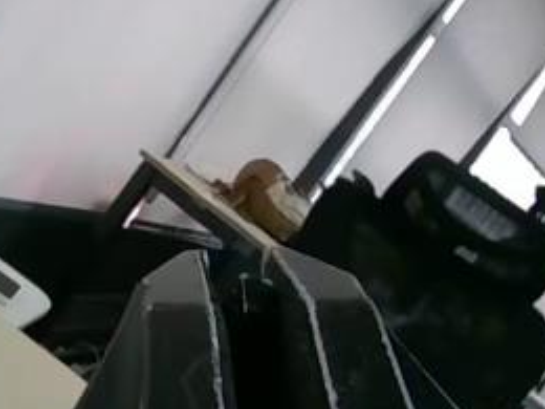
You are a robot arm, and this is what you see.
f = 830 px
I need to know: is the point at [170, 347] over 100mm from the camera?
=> no
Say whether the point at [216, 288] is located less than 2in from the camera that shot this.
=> no
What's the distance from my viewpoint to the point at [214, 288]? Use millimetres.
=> Approximately 84mm.
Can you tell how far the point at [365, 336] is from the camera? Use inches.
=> 3.0in, roughly.
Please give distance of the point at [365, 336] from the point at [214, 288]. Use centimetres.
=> That's roughly 1.7cm.
